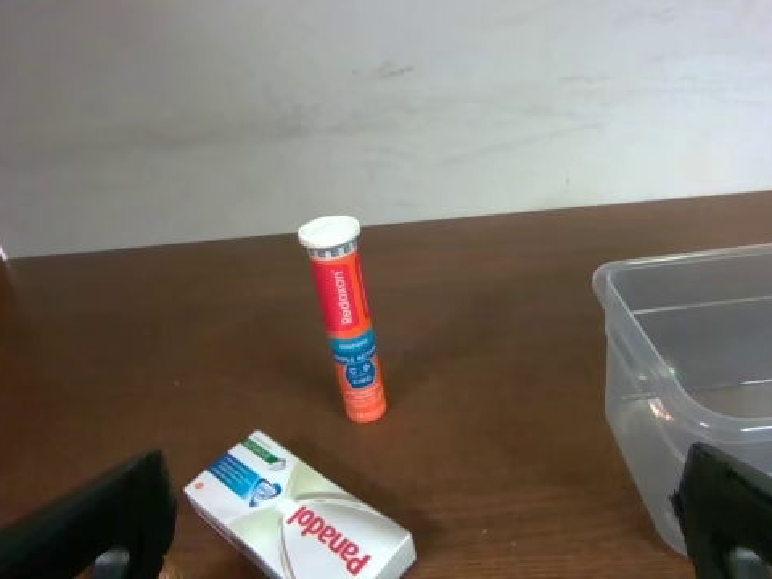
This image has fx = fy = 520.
Suppose you drive the end effector forward by 14 inches. Would you still come up short of the small bottle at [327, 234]?
no
Checking alignment with the small bottle: does the arm go left or right?
left
